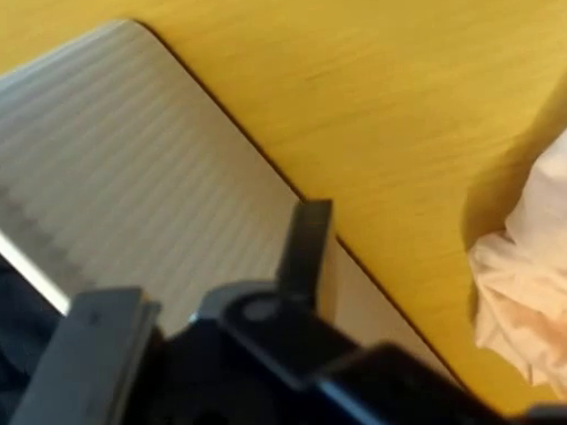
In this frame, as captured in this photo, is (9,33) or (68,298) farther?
(9,33)

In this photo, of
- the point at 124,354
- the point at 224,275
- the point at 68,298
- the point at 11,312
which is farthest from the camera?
the point at 11,312

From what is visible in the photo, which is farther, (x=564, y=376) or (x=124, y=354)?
(x=564, y=376)

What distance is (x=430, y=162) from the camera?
370 millimetres

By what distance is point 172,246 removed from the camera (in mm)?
311

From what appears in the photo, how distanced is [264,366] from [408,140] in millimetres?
272

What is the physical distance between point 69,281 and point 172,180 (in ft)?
0.25

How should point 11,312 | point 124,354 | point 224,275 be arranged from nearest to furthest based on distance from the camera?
point 124,354
point 224,275
point 11,312

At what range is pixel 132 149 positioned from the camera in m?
0.32

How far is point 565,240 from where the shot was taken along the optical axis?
1.065 ft

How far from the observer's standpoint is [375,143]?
37.4cm

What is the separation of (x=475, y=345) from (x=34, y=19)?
266mm

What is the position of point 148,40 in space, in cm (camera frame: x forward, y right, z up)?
(37.2, -5.9, 7.7)

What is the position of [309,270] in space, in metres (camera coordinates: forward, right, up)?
(0.130, 0.004, -0.009)

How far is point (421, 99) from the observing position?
356 mm

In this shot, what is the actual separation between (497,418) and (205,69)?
0.31m

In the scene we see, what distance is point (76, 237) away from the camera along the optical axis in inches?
10.83

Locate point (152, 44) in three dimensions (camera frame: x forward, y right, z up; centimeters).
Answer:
(37.1, -5.7, 7.5)

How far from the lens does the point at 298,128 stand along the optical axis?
382 millimetres

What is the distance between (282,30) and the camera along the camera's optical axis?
1.183ft

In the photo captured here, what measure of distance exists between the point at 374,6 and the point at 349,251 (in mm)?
127

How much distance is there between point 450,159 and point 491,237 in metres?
0.04

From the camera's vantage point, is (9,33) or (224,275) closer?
(224,275)
